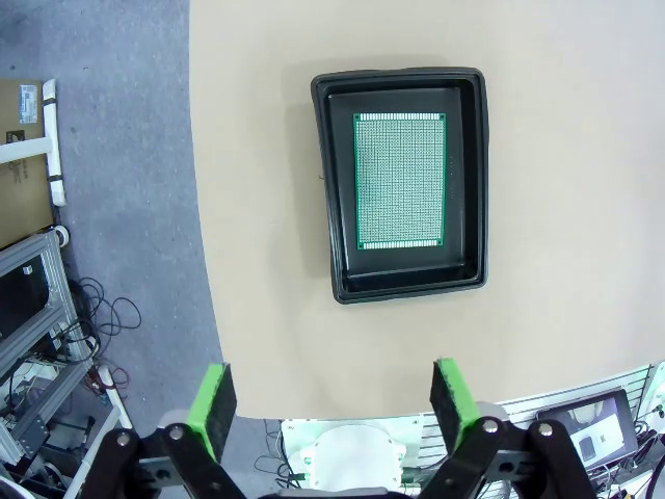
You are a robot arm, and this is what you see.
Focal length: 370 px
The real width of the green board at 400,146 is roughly 78 mm.
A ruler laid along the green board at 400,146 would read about 120 mm.
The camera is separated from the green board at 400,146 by 305 mm.
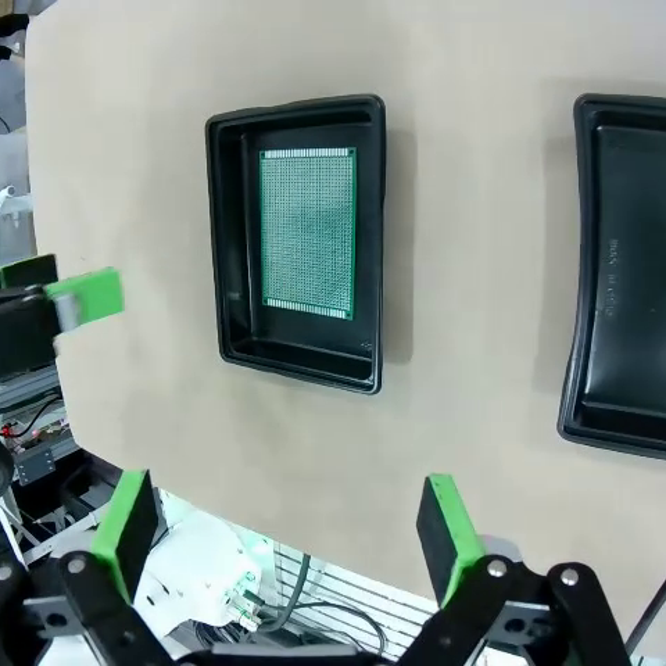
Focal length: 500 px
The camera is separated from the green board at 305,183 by 340 mm.
